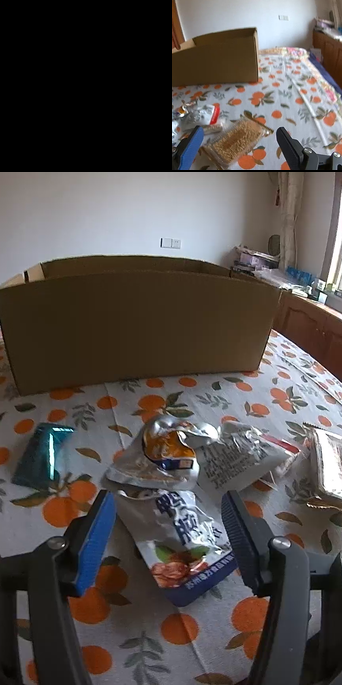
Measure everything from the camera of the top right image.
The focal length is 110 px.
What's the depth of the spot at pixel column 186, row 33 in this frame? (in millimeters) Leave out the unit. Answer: 1770
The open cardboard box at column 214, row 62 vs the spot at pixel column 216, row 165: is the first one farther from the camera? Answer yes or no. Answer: yes
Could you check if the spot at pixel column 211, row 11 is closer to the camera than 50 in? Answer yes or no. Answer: no
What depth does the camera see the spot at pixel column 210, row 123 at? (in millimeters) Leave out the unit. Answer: 165
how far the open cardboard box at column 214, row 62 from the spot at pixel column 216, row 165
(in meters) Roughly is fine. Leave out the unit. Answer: 0.23
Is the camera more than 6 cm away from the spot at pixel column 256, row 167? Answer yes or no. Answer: yes
